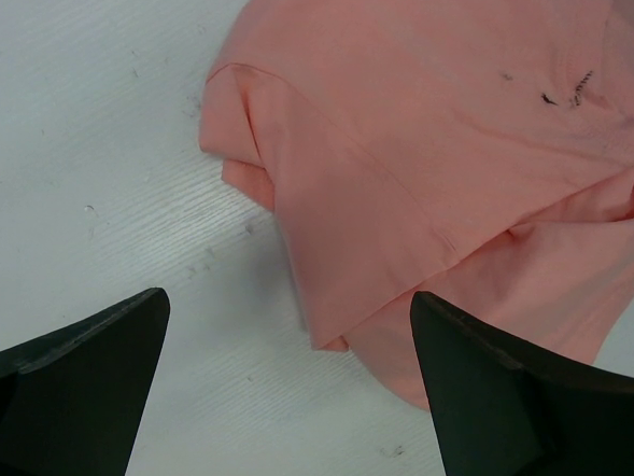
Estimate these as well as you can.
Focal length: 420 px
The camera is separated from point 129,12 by 26 cm.
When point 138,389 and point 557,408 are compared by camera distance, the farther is point 138,389.
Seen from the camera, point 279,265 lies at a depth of 28 cm.
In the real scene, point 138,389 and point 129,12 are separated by 24 cm, point to point.
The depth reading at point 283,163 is 26 cm.
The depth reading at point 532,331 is 27 cm.
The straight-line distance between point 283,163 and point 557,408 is 21 cm.
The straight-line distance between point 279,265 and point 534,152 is 18 cm.
